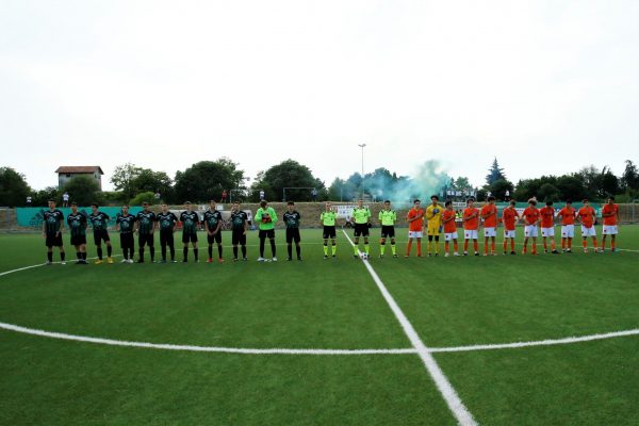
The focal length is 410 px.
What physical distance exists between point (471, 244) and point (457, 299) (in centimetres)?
1174

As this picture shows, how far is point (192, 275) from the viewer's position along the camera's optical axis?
10.6m

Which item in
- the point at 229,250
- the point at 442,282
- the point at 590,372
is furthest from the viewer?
the point at 229,250

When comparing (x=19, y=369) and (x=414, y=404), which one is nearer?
(x=414, y=404)

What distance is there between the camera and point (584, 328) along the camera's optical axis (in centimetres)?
529

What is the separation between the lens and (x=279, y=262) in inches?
505

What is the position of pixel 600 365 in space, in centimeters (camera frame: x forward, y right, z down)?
(406, 278, 151)

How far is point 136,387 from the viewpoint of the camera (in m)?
3.80

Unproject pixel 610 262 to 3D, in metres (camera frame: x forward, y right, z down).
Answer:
(11.45, 8.14, 1.38)

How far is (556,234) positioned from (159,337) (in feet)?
77.7

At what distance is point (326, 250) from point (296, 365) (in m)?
9.70

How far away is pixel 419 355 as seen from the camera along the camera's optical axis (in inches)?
174

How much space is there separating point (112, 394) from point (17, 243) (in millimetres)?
24746

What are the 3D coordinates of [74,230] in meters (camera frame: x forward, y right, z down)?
(13.51, -8.09, 0.58)

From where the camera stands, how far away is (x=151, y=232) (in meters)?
13.5

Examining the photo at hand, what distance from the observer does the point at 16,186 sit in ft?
257

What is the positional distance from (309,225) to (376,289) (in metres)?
33.8

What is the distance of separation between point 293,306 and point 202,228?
30304 millimetres

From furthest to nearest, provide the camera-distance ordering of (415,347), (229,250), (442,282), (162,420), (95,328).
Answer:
(229,250)
(442,282)
(95,328)
(415,347)
(162,420)

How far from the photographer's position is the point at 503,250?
15148 mm

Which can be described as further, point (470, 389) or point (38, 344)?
point (38, 344)

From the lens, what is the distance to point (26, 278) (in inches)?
410

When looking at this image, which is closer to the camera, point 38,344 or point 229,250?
point 38,344
